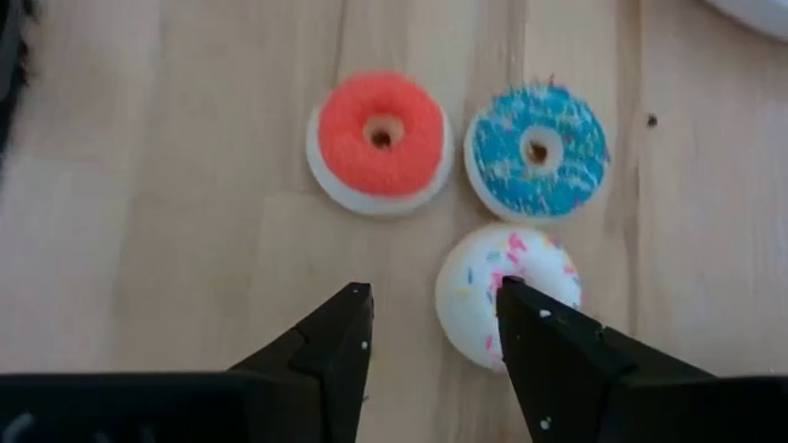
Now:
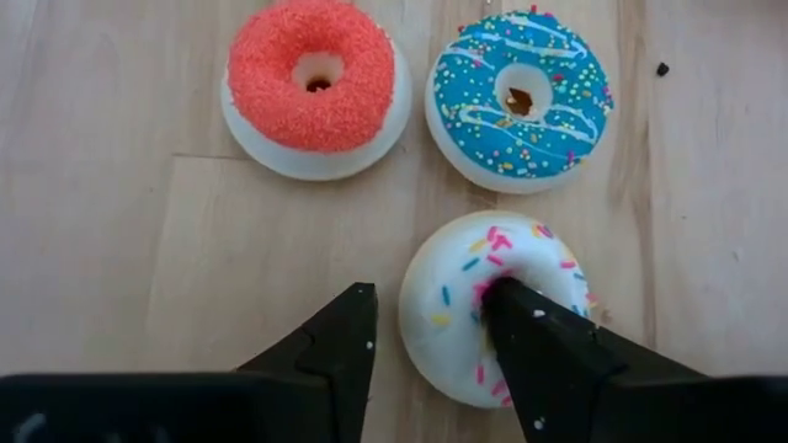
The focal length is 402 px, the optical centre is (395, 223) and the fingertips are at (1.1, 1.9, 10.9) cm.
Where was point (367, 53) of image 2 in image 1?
[423, 121]
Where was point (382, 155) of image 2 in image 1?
[431, 198]
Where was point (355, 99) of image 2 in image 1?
[414, 157]
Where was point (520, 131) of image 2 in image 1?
[539, 181]
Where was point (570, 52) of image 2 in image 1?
[579, 119]
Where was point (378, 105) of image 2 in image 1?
[431, 162]
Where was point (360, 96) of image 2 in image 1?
[417, 155]
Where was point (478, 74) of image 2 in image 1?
[508, 136]
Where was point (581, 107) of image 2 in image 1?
[585, 163]
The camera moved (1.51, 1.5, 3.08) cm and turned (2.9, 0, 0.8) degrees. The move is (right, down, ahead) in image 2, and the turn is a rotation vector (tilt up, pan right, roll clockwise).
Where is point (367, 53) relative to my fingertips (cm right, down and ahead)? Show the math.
Same point in image 1: (423, 121)
Lens distortion: small
With the camera's turn undone = (423, 121) rotated by (-2.9, 0, -0.8) degrees = (421, 142)
Disparity in y = 142 - 53 = 89 px
Pixels from centre = 142 - 223 = -81 px
Depth = (focal length * move down - pixels from centre * move ahead) / disparity = (402 * 1.5 - (-81) * 3.08) / 89 = (603 - (-249.48)) / 89 = 852.48 / 89 = 9.6 cm
Right of the camera = (x - centre x) * depth / focal length = (367 - 395) * 9.6 / 402 = -0.7 cm
Down from the camera = (y - centre y) * depth / focal length = (53 - 223) * 9.6 / 402 = -4.1 cm
Offset = (right, down, depth) - fingertips = (-0.7, -4.1, 9.6) - (1.1, 1.9, 10.9) = (-1.8, -6.0, -1.3) cm
Between the fingers? no
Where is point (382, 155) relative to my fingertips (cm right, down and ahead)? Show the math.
Same point in image 1: (431, 198)
Lens distortion: small
With the camera's turn undone = (431, 198) rotated by (-2.9, 0, -0.8) degrees = (431, 218)
Disparity in y = 218 - 155 = 63 px
Pixels from centre = 218 - 223 = -5 px
Depth = (focal length * move down - pixels from centre * move ahead) / disparity = (402 * 1.5 - (-5) * 3.08) / 63 = (603 - (-15.4)) / 63 = 618.4 / 63 = 9.8 cm
Right of the camera = (x - centre x) * depth / focal length = (382 - 395) * 9.8 / 402 = -0.3 cm
Down from the camera = (y - centre y) * depth / focal length = (155 - 223) * 9.8 / 402 = -1.7 cm
Offset = (right, down, depth) - fingertips = (-0.3, -1.7, 9.8) - (1.1, 1.9, 10.9) = (-1.4, -3.6, -1.1) cm
Between the fingers? no
